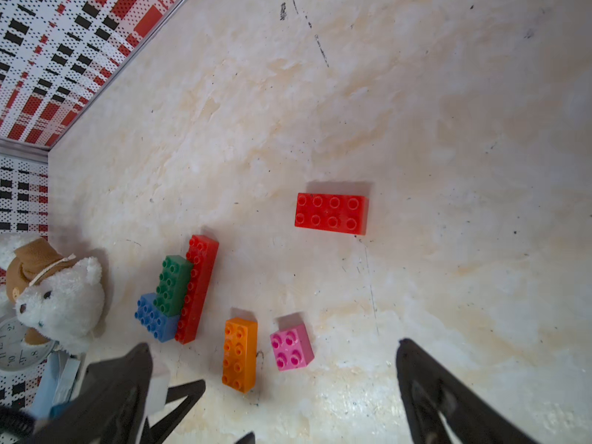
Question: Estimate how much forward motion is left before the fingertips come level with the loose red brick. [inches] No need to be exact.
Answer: 6

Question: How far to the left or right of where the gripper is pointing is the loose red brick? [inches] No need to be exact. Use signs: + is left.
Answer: -2

